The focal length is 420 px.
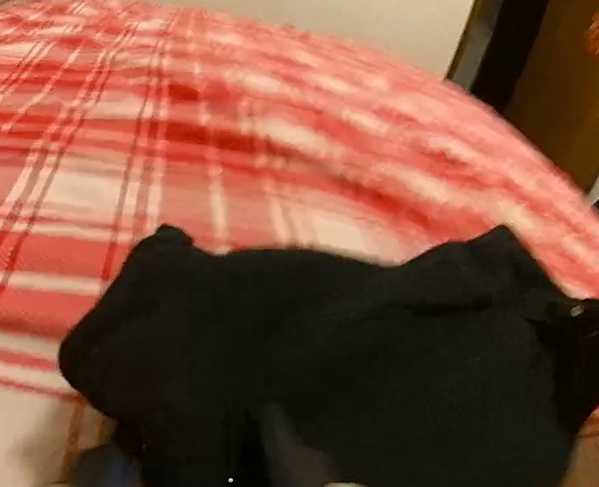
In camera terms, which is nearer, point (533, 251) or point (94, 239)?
point (94, 239)

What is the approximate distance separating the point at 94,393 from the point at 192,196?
0.17 meters

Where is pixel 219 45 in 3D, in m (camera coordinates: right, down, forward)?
(-0.122, -0.362, 0.687)

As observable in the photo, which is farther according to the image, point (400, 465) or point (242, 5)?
point (242, 5)

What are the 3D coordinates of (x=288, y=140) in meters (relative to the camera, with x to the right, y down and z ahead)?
(-0.007, -0.095, 0.379)

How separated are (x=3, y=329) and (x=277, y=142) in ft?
0.90

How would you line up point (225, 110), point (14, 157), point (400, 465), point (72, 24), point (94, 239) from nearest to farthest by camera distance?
point (400, 465) → point (94, 239) → point (14, 157) → point (225, 110) → point (72, 24)

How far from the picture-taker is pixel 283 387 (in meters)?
0.13

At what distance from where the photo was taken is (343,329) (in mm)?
153

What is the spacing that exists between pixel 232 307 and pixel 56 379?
75 millimetres

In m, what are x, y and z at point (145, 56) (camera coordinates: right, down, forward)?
(-0.188, -0.259, 0.494)

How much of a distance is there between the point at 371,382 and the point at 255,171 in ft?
0.66

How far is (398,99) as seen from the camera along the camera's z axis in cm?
79.8

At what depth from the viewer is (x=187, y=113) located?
14.37 inches

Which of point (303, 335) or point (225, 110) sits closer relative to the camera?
point (303, 335)

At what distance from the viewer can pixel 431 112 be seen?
2.663ft

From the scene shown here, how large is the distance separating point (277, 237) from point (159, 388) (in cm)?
15.8

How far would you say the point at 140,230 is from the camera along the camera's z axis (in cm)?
21.2

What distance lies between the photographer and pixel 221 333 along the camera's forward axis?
12.3 centimetres

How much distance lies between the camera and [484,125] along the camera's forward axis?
103.8cm

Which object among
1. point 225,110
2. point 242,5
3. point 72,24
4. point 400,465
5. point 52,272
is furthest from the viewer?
point 242,5

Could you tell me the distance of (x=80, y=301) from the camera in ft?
0.53

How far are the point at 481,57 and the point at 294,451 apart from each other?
16.387ft
